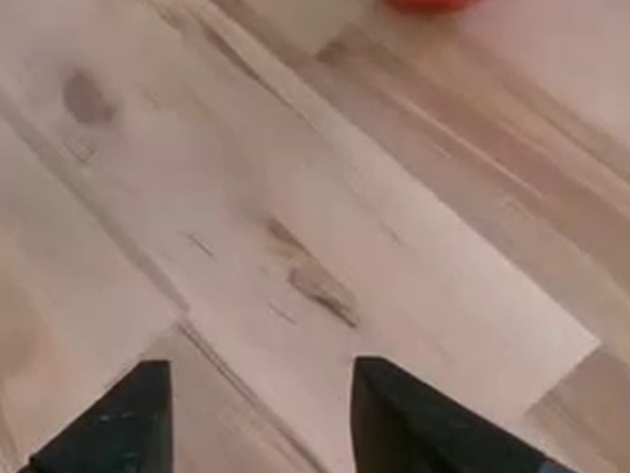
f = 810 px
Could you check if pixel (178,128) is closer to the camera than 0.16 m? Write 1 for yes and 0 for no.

0

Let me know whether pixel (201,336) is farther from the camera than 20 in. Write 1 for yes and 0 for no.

0

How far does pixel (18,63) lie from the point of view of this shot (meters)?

Depth: 0.343 m.

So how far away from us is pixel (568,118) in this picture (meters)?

0.291 m, roughly.

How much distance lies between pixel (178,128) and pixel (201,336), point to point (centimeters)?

Roughly 8.5 cm in a straight line.

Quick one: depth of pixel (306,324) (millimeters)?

That's 281 mm.

